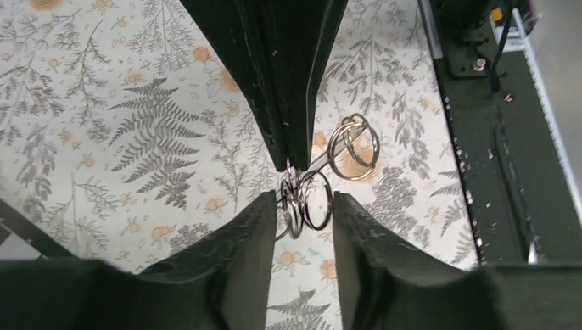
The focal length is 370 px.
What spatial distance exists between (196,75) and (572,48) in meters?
0.478

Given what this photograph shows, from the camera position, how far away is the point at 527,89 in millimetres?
425

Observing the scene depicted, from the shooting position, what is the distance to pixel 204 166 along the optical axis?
395 millimetres

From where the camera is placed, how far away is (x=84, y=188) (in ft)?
1.264

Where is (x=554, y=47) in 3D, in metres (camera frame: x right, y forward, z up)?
(0.340, 0.447, 0.151)

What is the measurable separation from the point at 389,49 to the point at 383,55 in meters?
0.013

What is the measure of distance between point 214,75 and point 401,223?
0.268m

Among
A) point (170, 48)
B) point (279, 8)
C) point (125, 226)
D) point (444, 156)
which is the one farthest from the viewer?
point (170, 48)

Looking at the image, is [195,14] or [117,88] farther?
[117,88]

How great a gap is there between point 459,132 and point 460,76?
7.1 cm

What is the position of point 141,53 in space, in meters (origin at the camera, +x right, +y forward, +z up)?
(-0.176, 0.434, 0.132)

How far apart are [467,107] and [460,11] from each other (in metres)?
0.117

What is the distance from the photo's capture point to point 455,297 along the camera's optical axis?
3.3 cm

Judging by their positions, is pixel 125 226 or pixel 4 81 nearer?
pixel 125 226

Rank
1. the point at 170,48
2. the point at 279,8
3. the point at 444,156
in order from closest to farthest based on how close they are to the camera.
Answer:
the point at 279,8
the point at 444,156
the point at 170,48

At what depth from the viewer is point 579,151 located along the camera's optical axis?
1.330ft

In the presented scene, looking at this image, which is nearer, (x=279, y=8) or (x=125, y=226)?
(x=279, y=8)

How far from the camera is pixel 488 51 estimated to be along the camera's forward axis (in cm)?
43.4

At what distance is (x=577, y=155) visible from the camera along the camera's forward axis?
0.404m

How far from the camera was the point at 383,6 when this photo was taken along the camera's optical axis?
1.519 ft

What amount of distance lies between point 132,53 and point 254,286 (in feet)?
1.373

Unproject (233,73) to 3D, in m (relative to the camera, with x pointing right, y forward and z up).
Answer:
(-0.016, 0.106, 0.027)

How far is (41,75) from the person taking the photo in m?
0.423
